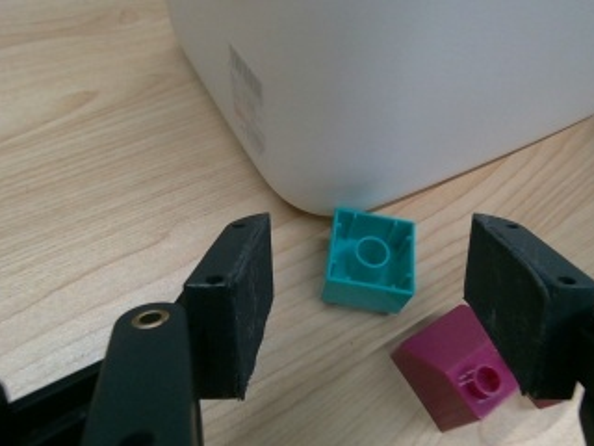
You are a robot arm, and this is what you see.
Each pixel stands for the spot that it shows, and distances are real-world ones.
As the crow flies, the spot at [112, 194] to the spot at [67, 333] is 60 mm.
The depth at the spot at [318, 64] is 106 mm.
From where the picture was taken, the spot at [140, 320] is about 70 mm away.
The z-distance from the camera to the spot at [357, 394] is 140 mm.
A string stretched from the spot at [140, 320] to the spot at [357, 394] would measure 95 mm.
